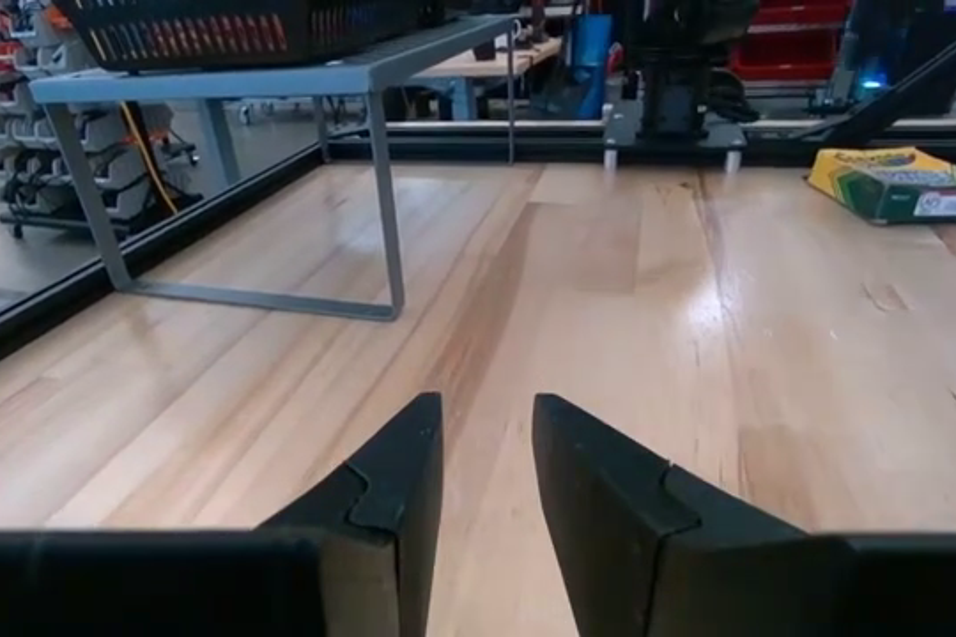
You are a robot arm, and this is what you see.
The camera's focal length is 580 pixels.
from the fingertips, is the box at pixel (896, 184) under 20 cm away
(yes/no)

no

